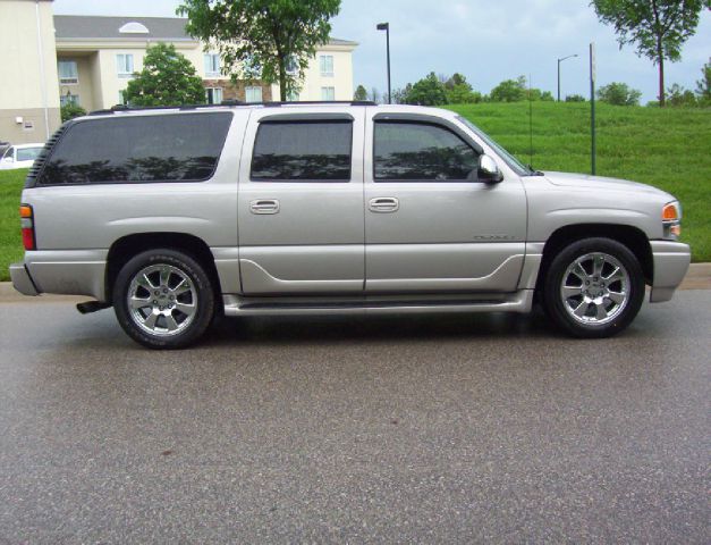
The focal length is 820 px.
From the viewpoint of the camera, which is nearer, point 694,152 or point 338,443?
point 338,443

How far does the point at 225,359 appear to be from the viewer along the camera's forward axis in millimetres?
6512

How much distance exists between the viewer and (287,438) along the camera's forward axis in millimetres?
4605

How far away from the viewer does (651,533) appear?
3.39 m

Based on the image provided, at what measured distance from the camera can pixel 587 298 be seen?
6.82m

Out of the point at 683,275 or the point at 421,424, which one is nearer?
the point at 421,424

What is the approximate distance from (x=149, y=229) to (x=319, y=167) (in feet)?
4.80

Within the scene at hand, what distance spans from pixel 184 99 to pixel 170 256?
52519 mm

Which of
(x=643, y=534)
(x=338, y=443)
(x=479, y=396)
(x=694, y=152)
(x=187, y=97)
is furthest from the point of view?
(x=187, y=97)

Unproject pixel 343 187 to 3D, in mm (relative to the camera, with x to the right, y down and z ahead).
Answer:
(-100, -680, 6637)

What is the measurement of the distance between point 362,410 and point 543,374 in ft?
4.90

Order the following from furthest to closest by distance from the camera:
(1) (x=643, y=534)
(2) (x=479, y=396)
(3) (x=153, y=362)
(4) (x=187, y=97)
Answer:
1. (4) (x=187, y=97)
2. (3) (x=153, y=362)
3. (2) (x=479, y=396)
4. (1) (x=643, y=534)

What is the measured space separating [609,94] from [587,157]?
49.9 m

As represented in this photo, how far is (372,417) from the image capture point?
4953 millimetres

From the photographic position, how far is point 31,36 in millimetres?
53438

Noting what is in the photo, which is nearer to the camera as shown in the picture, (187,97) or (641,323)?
(641,323)

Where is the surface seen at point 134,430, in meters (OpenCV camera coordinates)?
(-1.29, 0.93, 4.82)

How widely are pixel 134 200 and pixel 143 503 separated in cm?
340

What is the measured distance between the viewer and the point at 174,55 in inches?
2347

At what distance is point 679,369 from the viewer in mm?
5895

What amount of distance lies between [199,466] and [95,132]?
145 inches

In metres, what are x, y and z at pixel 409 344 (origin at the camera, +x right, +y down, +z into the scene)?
(0.45, 0.60, 6.86)

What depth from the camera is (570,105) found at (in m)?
26.8
